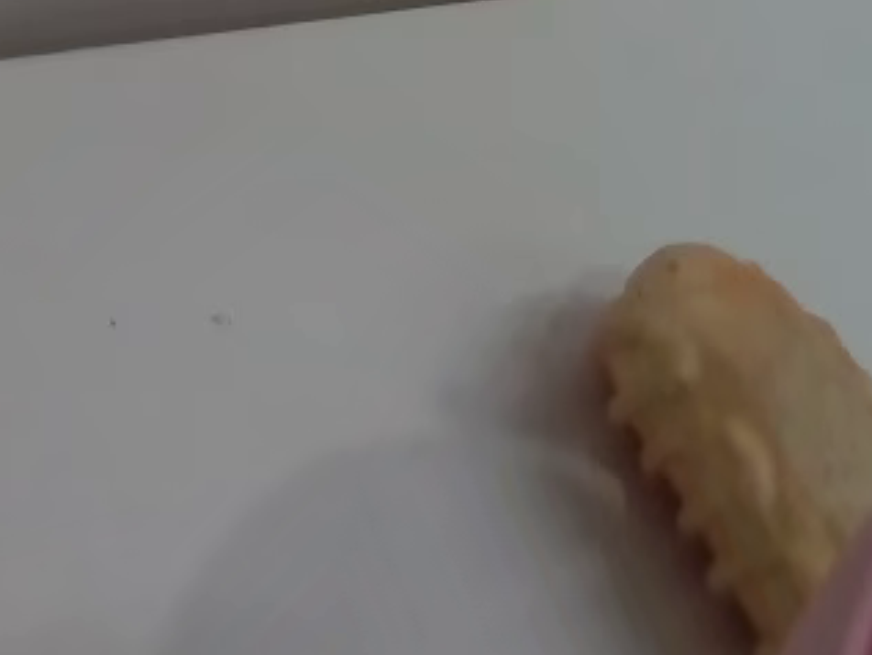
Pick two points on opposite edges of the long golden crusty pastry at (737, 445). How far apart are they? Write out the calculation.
True span: about 5.4 cm
Edges: (664, 491), (862, 367)
Apparent span = sqrt((862 - 664)^2 + (491 - 367)^2) = 234 px
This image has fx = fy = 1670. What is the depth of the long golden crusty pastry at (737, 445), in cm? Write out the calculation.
Distance from the camera = focal length * true span / apparent span = 1670 * 5.4 / 234 = 38.5 cm
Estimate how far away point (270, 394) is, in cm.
36.5
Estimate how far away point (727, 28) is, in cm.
51.6
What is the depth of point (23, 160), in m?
0.39
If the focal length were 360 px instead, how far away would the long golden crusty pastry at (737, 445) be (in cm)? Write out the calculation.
Distance from the camera = focal length * true span / apparent span = 360 * 5.4 / 234 = 8.3 cm
